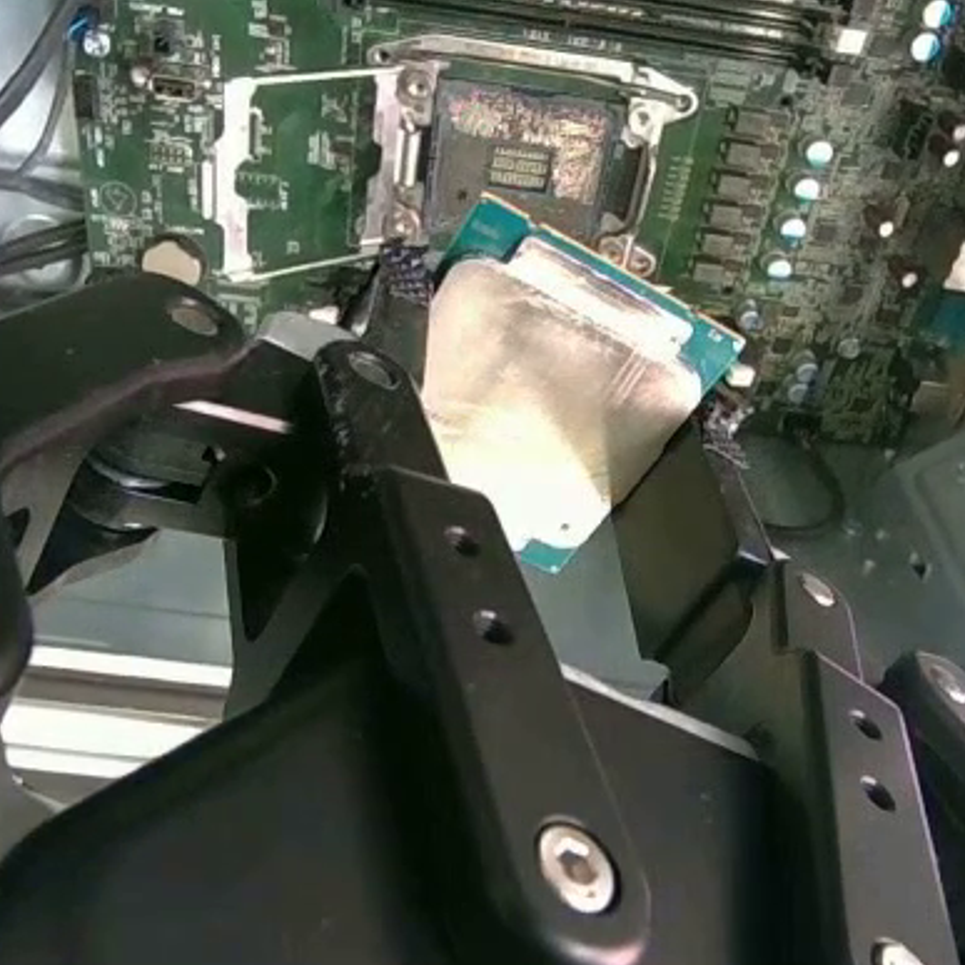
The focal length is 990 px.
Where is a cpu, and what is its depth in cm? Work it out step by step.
Pixel: (557, 407)
Opposite edges: (435, 280), (650, 465)
Span in pixels = sqrt((650 - 435)^2 + (465 - 280)^2) = 284 px
True span ≈ 4.1 cm
Depth = focal length * true span / span in pixels = 990 * 4.1 / 284 = 14.3 cm
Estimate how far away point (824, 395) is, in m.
0.37
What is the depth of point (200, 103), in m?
0.31
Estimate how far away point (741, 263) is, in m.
0.34
